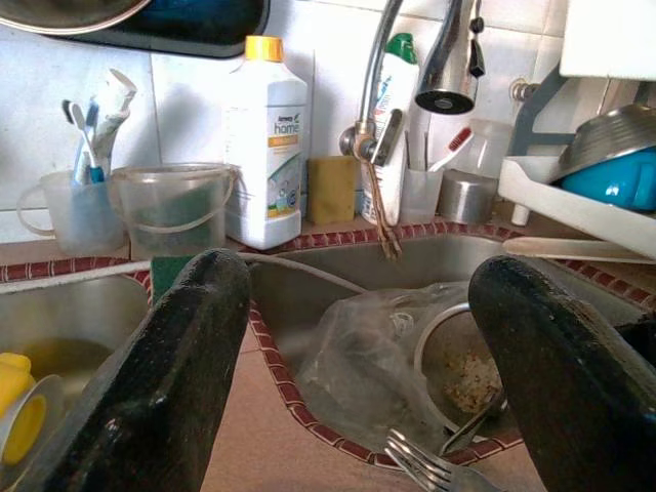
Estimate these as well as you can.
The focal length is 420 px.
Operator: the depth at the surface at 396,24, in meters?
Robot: It's roughly 0.529 meters from the lens.
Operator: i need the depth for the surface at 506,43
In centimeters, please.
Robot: 60.9 centimeters or so.
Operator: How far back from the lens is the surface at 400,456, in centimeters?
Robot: It's about 21.9 centimeters away.
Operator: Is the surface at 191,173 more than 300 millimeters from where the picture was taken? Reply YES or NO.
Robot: YES
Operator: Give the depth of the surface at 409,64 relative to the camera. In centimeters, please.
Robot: Somewhere near 49.2 centimeters.
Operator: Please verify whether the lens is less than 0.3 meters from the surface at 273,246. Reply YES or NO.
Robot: NO
